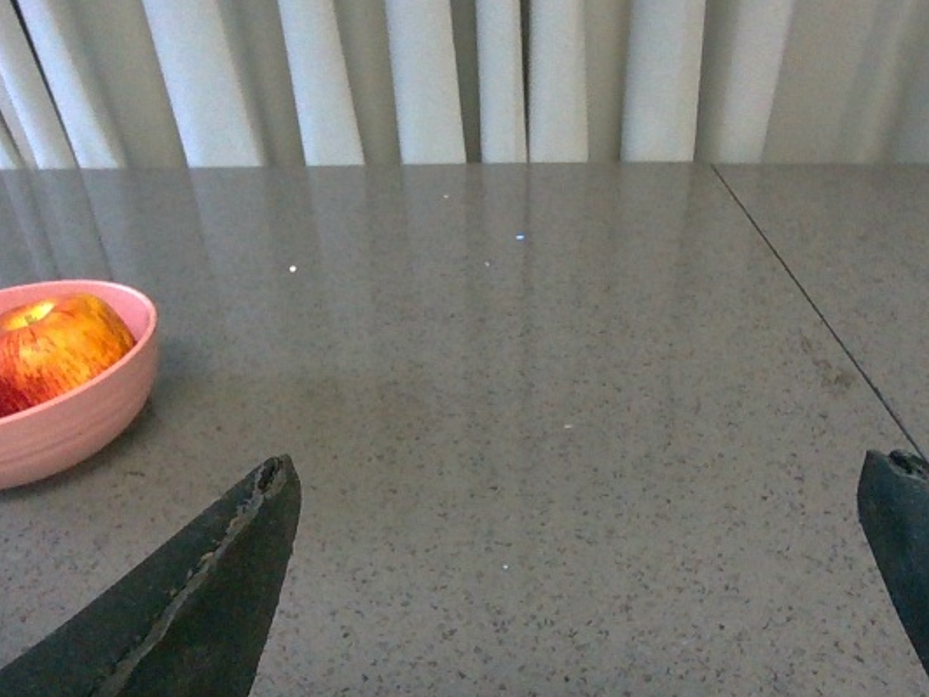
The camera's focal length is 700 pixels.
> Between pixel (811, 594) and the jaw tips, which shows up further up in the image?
the jaw tips
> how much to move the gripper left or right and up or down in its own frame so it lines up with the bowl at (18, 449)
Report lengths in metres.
0.209 metres left; 0.122 metres down
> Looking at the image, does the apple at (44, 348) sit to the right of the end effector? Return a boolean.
false
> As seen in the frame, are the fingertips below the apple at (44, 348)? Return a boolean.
true
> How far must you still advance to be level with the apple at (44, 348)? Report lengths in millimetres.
182 millimetres
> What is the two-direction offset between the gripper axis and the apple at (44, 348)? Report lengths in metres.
0.212 metres left; 0.097 metres down
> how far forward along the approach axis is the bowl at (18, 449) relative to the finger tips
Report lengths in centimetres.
14.2 centimetres
